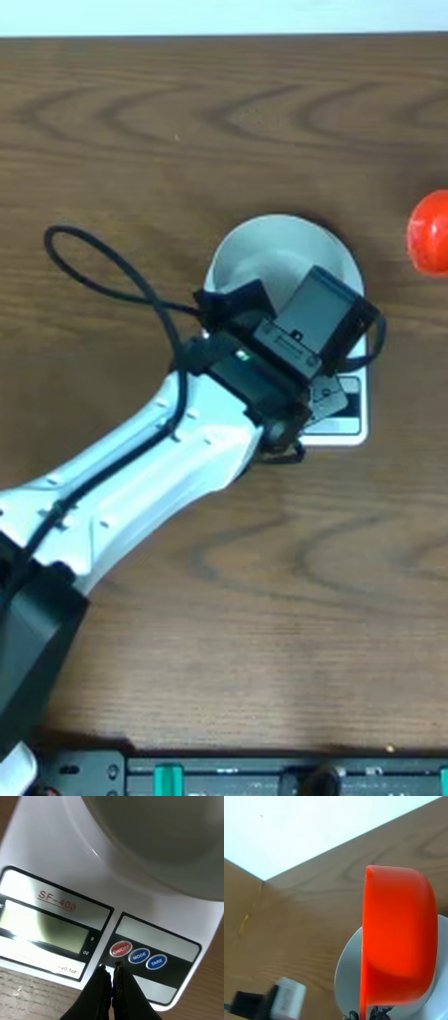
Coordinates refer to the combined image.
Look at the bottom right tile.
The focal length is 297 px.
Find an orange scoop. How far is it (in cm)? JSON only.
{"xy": [399, 936], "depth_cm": 9.1}
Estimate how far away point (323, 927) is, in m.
0.592
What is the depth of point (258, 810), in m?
0.677
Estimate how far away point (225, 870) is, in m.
0.966
